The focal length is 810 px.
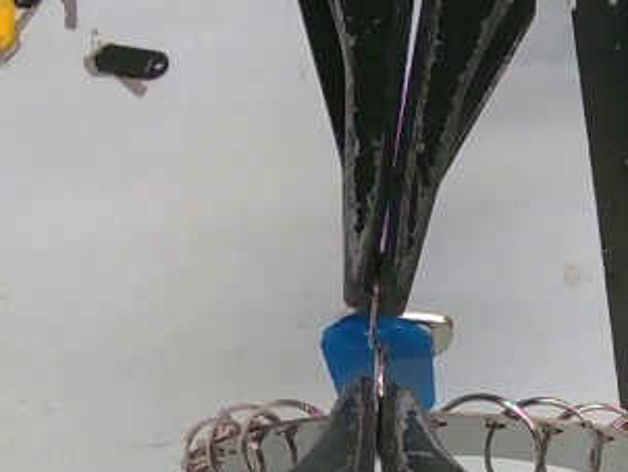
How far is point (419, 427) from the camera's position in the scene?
118 millimetres

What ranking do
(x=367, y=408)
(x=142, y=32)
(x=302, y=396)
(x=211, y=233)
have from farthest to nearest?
(x=142, y=32), (x=211, y=233), (x=302, y=396), (x=367, y=408)

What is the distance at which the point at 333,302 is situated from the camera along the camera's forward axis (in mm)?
419

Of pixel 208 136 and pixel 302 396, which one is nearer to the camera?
pixel 302 396

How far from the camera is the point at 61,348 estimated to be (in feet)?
1.431

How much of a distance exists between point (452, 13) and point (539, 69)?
14.42 inches

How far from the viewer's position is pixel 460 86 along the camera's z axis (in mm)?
131

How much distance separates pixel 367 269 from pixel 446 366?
259 millimetres

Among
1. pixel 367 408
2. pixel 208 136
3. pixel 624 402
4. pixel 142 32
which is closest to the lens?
pixel 367 408

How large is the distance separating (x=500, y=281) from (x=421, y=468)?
318 millimetres

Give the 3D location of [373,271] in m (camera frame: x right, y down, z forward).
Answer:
(0.010, 0.006, 0.141)

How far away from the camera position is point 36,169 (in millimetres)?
502

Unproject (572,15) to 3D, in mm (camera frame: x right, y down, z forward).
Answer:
(159, -135, 497)

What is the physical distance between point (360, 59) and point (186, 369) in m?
0.310

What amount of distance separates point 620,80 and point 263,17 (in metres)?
0.225

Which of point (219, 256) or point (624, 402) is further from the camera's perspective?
point (219, 256)

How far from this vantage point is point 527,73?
470 millimetres

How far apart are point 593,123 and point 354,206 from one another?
356mm

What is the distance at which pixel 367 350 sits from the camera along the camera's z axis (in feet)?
0.484

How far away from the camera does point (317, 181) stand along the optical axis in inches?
18.14

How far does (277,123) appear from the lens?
0.487 meters

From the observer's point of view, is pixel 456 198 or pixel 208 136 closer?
pixel 456 198

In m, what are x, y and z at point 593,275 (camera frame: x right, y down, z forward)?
(0.141, 0.020, 0.398)
